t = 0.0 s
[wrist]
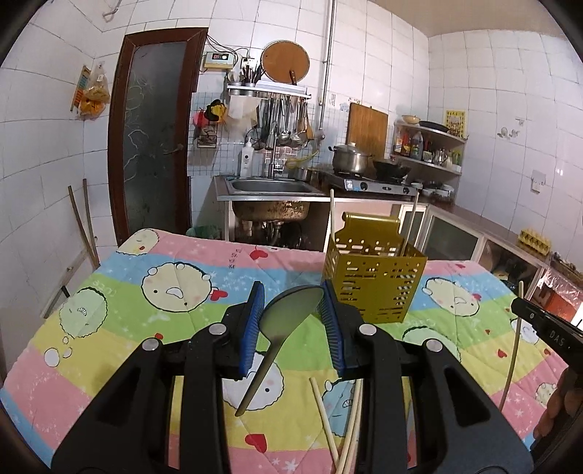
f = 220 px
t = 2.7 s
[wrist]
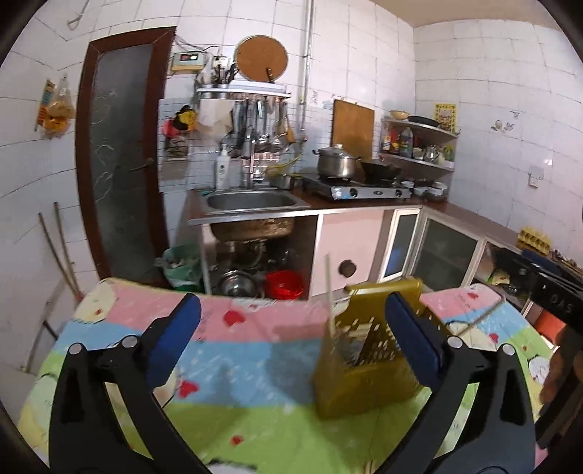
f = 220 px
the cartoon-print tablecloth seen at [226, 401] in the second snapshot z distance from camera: 22.3 cm
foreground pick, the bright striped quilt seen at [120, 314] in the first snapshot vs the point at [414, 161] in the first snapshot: the bright striped quilt seen at [120, 314] in the first snapshot
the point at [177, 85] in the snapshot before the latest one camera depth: 114.1 cm
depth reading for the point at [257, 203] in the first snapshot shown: 114.9 cm
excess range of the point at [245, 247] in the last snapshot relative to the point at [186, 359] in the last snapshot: 117.6 cm
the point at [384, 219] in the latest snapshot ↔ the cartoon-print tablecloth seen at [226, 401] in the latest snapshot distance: 140.4 cm
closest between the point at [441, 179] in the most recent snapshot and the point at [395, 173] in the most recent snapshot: the point at [395, 173] in the most recent snapshot
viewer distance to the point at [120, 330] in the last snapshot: 28.1 cm
